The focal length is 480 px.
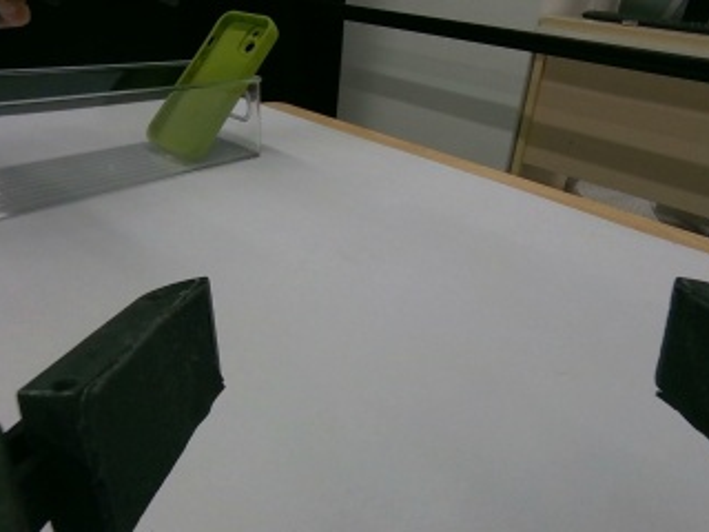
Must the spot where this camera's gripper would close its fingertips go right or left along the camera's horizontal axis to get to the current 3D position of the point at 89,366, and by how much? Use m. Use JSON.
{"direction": "left", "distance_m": 0.050}

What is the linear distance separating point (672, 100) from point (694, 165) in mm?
180

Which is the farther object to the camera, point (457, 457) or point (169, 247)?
point (169, 247)

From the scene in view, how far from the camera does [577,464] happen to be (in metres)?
0.188

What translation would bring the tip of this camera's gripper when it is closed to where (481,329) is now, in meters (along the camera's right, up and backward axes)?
(0.053, -0.029, -0.151)

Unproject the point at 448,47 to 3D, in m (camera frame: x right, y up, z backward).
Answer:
(0.304, 0.698, -1.515)

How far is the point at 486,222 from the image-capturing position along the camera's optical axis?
0.382 m

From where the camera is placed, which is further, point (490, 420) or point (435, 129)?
point (435, 129)

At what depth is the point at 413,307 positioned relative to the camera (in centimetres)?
27.7

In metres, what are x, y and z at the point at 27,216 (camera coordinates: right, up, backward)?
(-0.221, 0.034, -0.345)

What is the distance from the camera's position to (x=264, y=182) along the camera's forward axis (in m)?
0.422

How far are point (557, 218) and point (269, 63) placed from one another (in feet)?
4.392

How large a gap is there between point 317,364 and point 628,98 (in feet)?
4.475

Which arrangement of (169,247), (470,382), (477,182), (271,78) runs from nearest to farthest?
(470,382)
(169,247)
(477,182)
(271,78)

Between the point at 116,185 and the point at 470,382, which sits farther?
the point at 116,185

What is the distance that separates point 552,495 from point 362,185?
31.1cm

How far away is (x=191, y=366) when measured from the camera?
0.264ft

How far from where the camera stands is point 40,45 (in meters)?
1.052

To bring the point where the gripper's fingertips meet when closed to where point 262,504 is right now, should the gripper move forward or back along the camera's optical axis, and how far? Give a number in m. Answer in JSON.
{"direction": "forward", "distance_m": 0.060}

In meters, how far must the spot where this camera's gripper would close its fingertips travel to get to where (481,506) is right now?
0.105

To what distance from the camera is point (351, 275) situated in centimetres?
30.1

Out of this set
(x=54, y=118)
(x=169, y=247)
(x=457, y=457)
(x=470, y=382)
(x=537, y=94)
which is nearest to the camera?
(x=457, y=457)

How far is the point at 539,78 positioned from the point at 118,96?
4.356 feet

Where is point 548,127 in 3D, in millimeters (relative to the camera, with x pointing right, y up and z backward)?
(594, 424, -1424)

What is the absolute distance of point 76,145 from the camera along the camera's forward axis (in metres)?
0.361

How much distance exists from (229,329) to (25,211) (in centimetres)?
19.9

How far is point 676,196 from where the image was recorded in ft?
4.120
